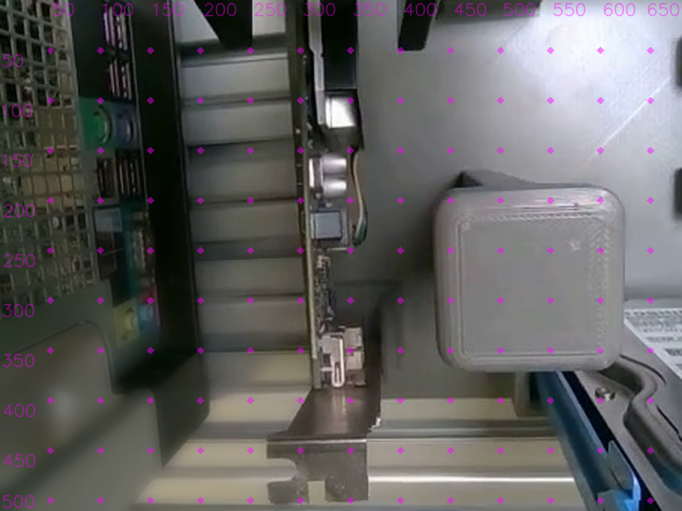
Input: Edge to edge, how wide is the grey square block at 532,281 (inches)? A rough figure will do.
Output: 1 inch
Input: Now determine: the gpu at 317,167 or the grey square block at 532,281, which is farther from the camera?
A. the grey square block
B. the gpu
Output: B. the gpu
